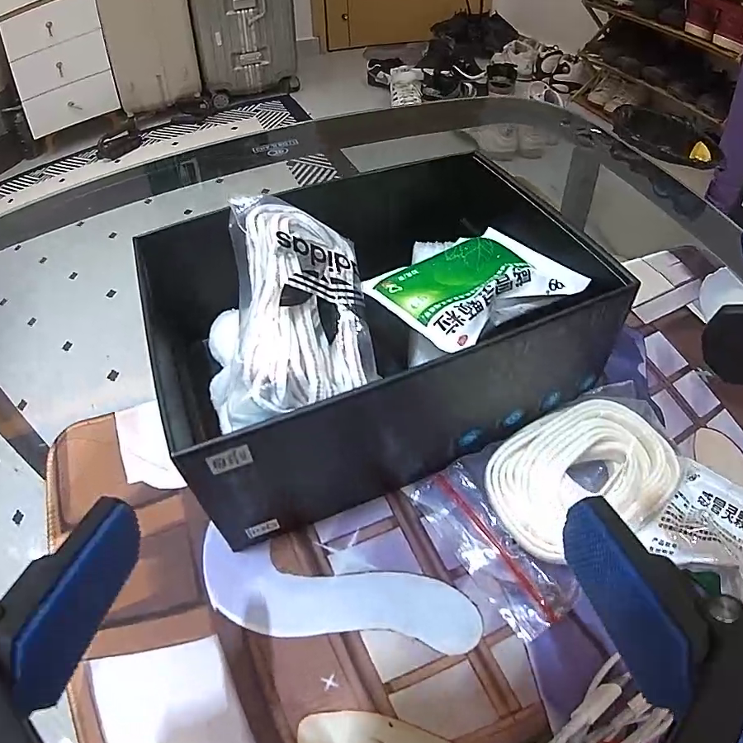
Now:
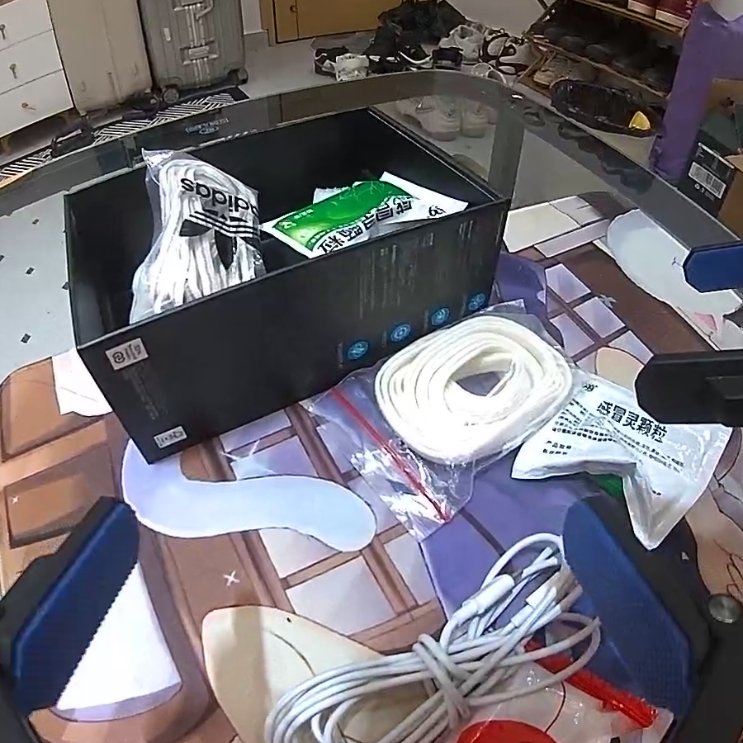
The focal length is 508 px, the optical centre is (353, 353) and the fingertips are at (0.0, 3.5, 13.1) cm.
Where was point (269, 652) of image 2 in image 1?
out of view
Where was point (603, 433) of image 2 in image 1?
[706, 531]
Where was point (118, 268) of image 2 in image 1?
[190, 312]
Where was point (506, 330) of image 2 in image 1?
[618, 417]
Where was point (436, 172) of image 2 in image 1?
[549, 235]
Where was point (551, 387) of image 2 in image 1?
[661, 481]
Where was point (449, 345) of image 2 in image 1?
[562, 433]
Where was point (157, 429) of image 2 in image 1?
[250, 522]
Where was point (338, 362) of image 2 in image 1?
[448, 450]
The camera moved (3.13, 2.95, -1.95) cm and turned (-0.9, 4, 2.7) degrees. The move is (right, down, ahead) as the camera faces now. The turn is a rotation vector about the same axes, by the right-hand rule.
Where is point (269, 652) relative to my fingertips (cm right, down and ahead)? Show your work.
Same point in image 1: out of view, so can't triangulate
Depth by eye ≈ 15.2 cm
Right of the camera ≈ -2.9 cm
Down from the camera ≈ 10.3 cm
From the fingertips = (right, down, depth) - fingertips = (-2.9, 10.3, 15.2) - (0.0, 3.5, 13.1) = (-2.9, 6.8, 2.1) cm
Between the fingers? no
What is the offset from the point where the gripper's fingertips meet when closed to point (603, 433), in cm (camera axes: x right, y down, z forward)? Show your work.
Same point in image 1: (706, 531)
Lens distortion: too large to triangulate
Depth by eye ≈ 18.7 cm
Right of the camera ≈ 10.2 cm
Down from the camera ≈ 3.3 cm
From the fingertips = (right, down, depth) - fingertips = (10.2, 3.3, 18.7) - (0.0, 3.5, 13.1) = (10.2, -0.2, 5.6) cm
Between the fingers? no
